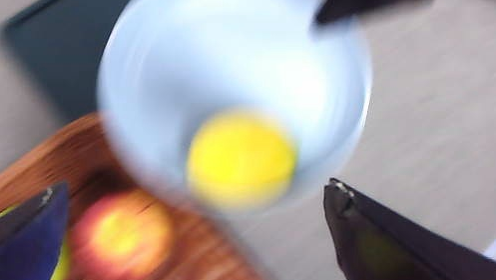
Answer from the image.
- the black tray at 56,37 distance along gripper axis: 38.9 centimetres
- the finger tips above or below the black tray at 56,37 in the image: Below
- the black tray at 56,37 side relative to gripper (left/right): Left
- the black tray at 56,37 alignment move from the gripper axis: 15.9 centimetres left, then 3.7 centimetres down
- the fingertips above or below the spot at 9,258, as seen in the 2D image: Above
